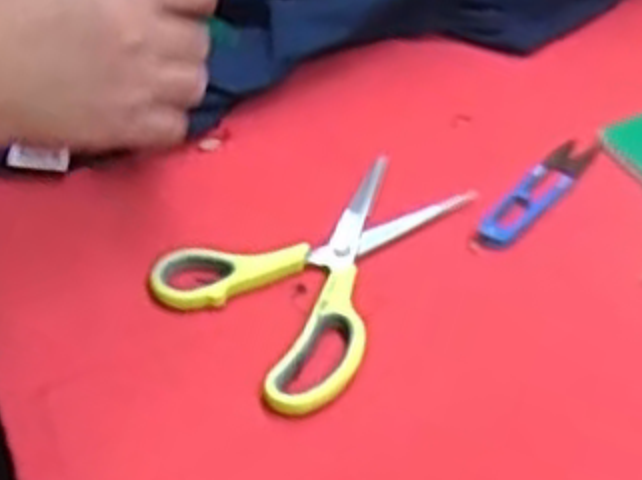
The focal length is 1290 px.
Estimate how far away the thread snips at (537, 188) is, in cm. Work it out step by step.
Opposite edges: (593, 142), (487, 248)
Actual size across the view ≈ 8.1 cm
Size in the image = √((593 - 487)² + (248 - 142)²) = 150 px
Distance from the camera = focal length · actual size / size in the image = 1290 · 8.1 / 150 = 69.7 cm
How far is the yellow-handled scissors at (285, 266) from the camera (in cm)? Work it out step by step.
Opposite edges: (472, 193), (266, 408)
Actual size across the view ≈ 15.2 cm
Size in the image = √((472 - 266)² + (408 - 193)²) = 298 px
Distance from the camera = focal length · actual size / size in the image = 1290 · 15.2 / 298 = 65.8 cm
